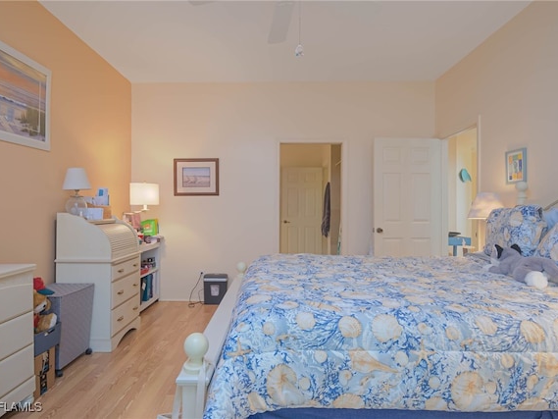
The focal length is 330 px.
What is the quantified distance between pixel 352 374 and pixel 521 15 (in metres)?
3.07

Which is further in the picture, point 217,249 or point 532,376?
point 217,249

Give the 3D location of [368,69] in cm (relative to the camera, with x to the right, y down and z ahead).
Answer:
(101, -158, 365)

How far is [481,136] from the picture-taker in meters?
3.09

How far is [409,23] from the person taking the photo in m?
2.73

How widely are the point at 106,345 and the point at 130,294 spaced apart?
0.49m

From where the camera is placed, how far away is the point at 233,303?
79.9 inches

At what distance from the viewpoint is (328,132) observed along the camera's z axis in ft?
13.3

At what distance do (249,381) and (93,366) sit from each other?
1.89 m

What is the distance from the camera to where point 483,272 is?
6.35 feet

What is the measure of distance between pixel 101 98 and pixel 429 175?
3758 mm

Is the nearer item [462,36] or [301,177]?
[462,36]

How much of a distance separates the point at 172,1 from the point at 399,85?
2.77 metres

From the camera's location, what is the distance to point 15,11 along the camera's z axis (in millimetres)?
2337

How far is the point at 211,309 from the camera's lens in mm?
3804

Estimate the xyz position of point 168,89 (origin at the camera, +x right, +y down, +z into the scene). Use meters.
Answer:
(-1.38, -1.50, 4.12)

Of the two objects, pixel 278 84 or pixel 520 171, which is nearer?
pixel 520 171

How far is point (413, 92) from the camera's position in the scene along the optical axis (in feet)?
13.2

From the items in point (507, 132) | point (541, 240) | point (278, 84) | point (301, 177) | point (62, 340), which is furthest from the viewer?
point (301, 177)

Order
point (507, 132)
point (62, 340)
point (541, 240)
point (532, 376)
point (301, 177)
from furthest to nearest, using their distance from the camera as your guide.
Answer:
point (301, 177) > point (507, 132) > point (62, 340) > point (541, 240) > point (532, 376)

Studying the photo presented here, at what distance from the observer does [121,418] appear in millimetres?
1815

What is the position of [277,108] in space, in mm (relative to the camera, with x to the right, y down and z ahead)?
(-21, -1262, 4069)

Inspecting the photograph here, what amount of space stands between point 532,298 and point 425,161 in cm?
279
